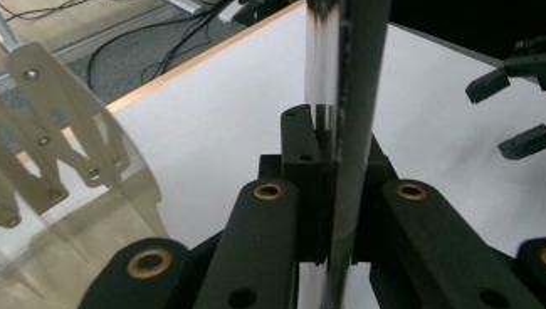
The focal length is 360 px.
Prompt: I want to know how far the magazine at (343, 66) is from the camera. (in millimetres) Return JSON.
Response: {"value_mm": 55}

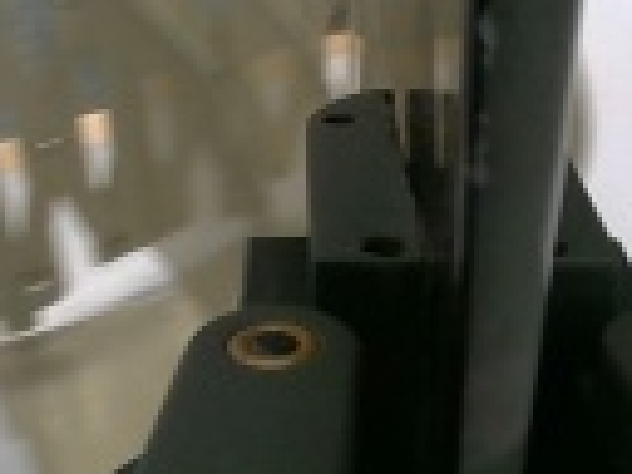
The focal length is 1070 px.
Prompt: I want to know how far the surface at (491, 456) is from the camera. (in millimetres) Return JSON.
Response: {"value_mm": 74}

